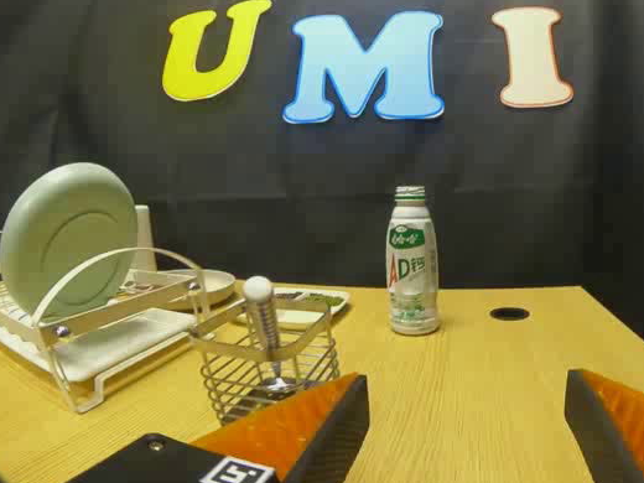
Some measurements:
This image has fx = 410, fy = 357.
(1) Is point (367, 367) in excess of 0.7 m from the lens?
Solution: no
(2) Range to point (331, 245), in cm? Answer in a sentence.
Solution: In camera coordinates, point (331, 245) has a depth of 88.1 cm.
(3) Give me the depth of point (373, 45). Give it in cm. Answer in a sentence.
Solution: Seen from the camera, point (373, 45) lies at a depth of 82.8 cm.
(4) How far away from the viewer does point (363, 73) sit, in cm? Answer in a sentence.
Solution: Point (363, 73) has a depth from the camera of 83.8 cm.
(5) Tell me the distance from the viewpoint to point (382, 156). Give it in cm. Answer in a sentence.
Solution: From the lens, point (382, 156) is about 84.0 cm away.
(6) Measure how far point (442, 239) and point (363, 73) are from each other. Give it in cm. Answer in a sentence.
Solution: The real-world distance between point (442, 239) and point (363, 73) is approximately 46.0 cm.
